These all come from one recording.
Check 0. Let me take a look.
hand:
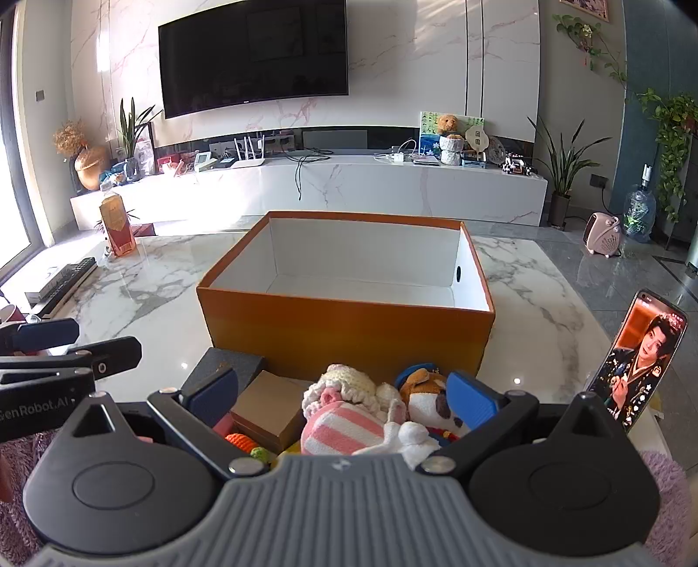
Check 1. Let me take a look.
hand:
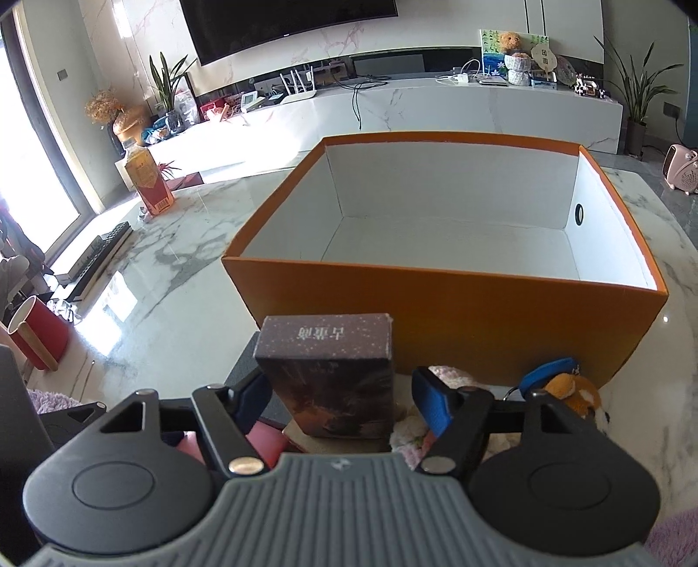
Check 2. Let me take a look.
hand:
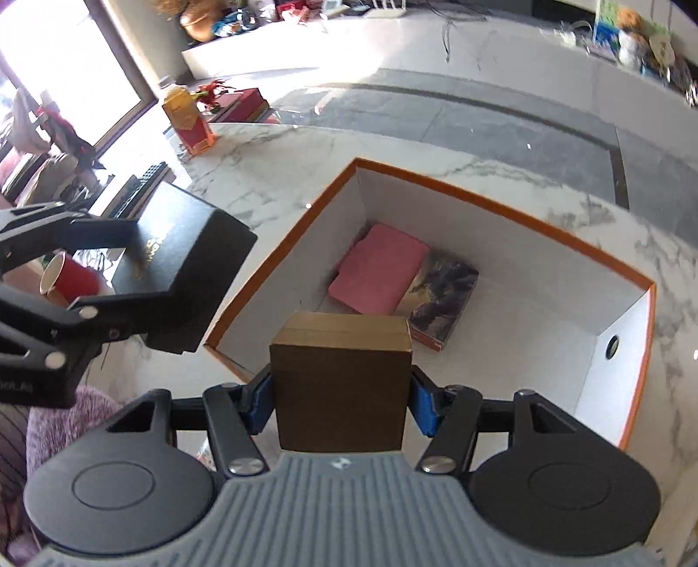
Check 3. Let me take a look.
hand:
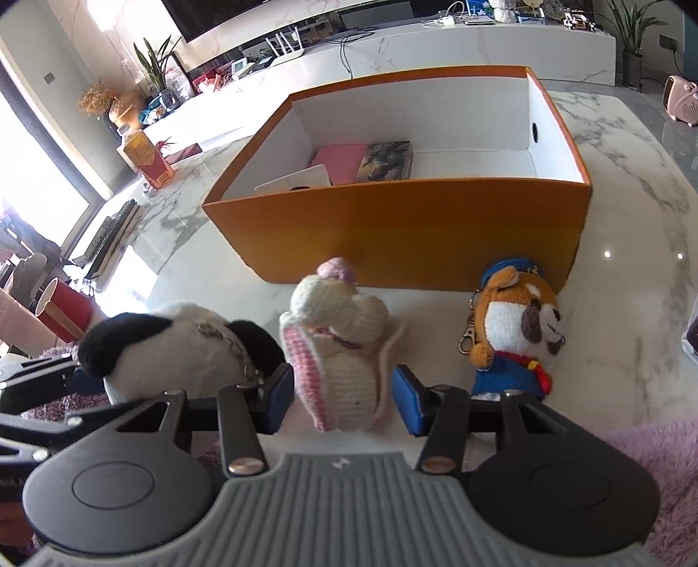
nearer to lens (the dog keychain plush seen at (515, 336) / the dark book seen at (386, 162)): The dog keychain plush.
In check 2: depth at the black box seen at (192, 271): 13.9 centimeters.
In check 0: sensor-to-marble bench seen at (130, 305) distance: 47.2 centimeters.
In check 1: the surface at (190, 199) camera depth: 59.4 centimeters.
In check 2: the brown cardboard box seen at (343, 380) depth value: 10.6 centimeters.
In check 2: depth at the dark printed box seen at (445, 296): 30.4 centimeters.
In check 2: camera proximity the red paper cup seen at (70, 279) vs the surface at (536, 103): The red paper cup seen at (70, 279).
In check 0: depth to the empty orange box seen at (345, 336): 30.0 centimeters.
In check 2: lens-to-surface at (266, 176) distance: 47.5 centimeters.
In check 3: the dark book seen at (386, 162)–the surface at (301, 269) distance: 17.5 centimeters.
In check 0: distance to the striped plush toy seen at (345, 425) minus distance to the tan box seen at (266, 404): -7.7 centimeters.
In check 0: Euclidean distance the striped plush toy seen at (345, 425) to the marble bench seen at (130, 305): 46.2 centimeters.
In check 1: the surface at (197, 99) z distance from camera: 178.4 centimeters.
